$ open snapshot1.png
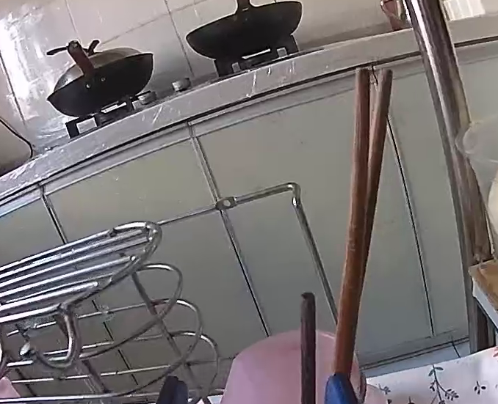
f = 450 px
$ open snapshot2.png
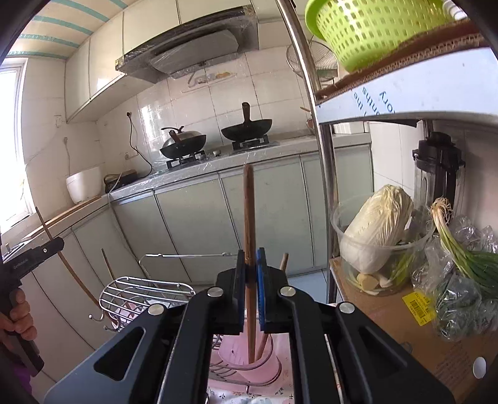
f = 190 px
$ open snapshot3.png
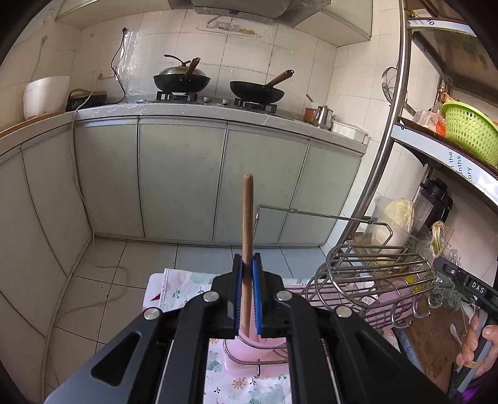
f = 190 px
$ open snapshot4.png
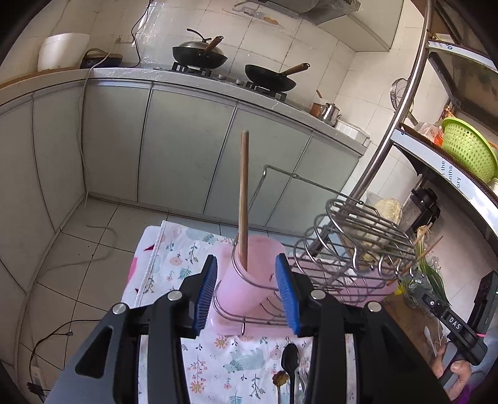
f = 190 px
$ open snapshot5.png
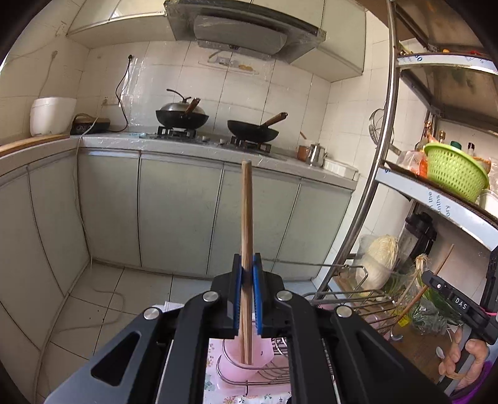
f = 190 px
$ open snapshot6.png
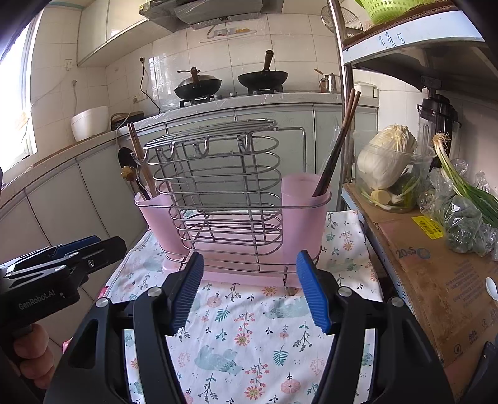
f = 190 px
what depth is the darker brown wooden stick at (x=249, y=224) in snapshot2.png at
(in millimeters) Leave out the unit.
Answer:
112
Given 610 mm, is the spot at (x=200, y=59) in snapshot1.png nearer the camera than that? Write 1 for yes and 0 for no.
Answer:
0
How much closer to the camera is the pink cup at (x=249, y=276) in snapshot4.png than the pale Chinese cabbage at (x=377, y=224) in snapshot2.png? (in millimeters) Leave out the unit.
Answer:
137
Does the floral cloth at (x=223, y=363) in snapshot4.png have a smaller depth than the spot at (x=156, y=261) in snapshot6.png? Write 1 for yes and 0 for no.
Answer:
1
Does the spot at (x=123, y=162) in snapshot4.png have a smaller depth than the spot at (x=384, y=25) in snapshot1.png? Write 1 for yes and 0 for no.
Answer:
1
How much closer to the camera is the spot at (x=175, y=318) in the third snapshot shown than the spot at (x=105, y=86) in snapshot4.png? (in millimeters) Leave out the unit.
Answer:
474
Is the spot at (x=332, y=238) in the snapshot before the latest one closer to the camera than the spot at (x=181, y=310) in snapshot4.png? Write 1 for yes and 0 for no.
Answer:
0
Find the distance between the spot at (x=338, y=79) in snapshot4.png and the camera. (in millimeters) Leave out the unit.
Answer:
1124
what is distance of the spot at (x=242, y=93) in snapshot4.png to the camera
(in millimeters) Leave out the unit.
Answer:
702
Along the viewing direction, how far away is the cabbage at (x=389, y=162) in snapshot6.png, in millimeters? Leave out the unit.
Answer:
325
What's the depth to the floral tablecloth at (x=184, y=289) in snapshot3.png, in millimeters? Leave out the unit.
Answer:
318
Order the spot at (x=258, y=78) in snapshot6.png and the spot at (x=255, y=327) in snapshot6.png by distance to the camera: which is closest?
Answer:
spot at (x=255, y=327) in snapshot6.png
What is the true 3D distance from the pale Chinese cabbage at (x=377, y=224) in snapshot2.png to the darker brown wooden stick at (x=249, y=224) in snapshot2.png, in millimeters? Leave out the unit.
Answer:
314
